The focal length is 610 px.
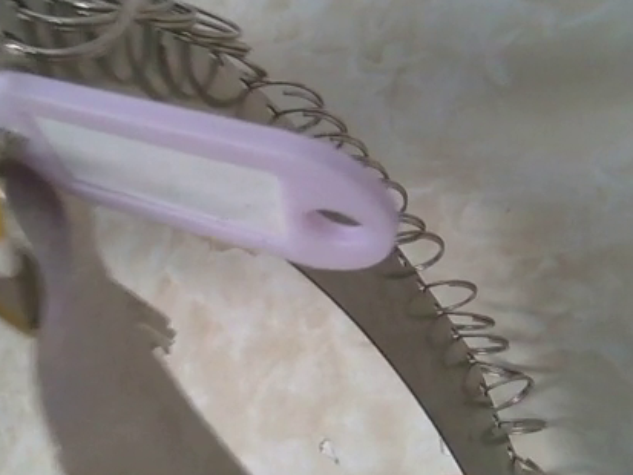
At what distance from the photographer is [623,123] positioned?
21.6 centimetres

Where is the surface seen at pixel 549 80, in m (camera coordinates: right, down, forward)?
(0.087, -0.059, 0.239)

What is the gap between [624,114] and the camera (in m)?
0.22

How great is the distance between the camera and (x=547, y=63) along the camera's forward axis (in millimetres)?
242

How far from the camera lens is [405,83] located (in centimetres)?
28.2

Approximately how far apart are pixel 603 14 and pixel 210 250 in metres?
0.20

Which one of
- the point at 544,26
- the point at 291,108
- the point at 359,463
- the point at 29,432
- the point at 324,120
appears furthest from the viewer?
the point at 29,432

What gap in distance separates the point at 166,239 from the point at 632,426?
255mm

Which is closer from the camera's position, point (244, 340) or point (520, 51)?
point (520, 51)

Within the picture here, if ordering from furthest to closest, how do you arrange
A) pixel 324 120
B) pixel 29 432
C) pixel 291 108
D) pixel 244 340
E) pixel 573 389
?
pixel 29 432 → pixel 291 108 → pixel 324 120 → pixel 244 340 → pixel 573 389

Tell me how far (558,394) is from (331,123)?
164 mm

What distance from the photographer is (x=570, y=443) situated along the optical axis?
0.610ft

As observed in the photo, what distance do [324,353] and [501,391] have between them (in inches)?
3.01

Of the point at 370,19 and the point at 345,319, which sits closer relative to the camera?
the point at 345,319

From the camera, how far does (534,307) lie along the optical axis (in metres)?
0.21

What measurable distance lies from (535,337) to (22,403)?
1.100ft

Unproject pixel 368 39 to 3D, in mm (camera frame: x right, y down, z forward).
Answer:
(25, -98, 309)

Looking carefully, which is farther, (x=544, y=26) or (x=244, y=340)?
(x=244, y=340)

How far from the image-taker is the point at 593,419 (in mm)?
185

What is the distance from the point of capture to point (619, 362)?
7.37 inches

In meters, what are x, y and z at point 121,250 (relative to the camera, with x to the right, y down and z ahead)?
(-0.125, 0.008, 0.377)

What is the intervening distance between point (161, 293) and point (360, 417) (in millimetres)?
152

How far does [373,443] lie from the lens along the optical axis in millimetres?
224
